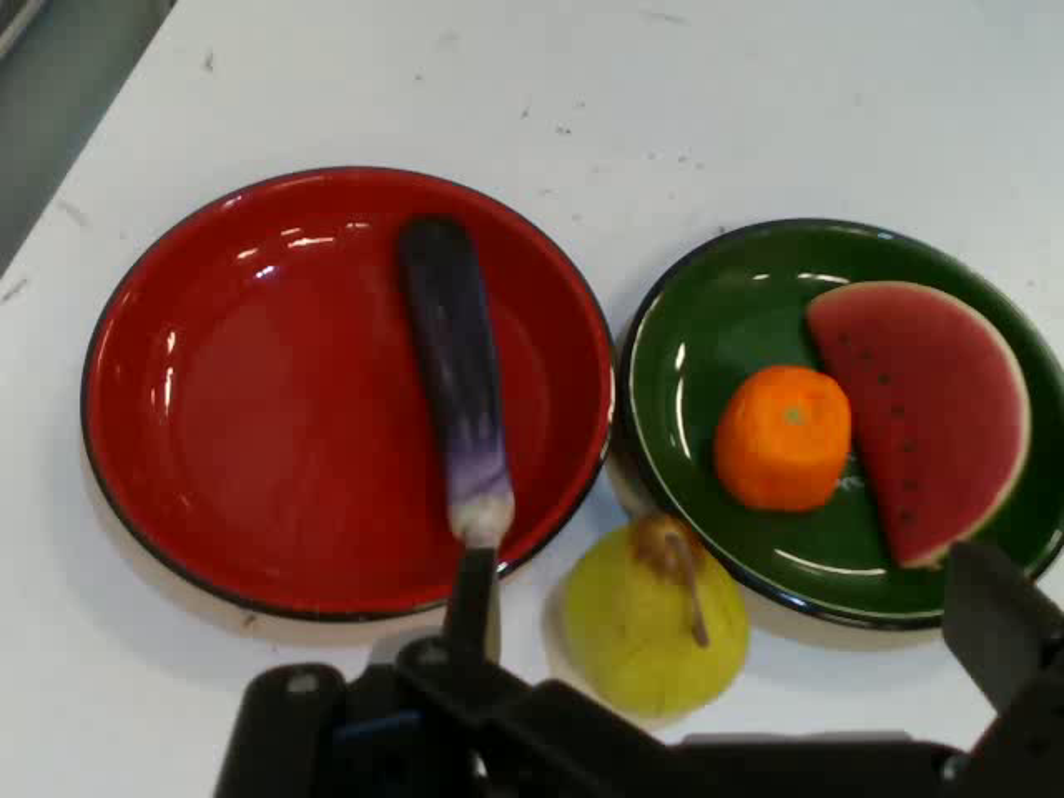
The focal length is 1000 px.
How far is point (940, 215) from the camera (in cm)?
58.2
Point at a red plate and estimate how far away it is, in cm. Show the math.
Pixel: (260, 448)
Endpoints: (83, 393), (612, 393)
Apparent span = 612 - 83 = 529 px
Actual span ~ 23.7 cm
Depth = focal length * actual span / apparent span = 1000 * 23.7 / 529 = 44.8 cm
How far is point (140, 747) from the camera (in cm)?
41.1
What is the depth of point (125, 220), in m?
0.539
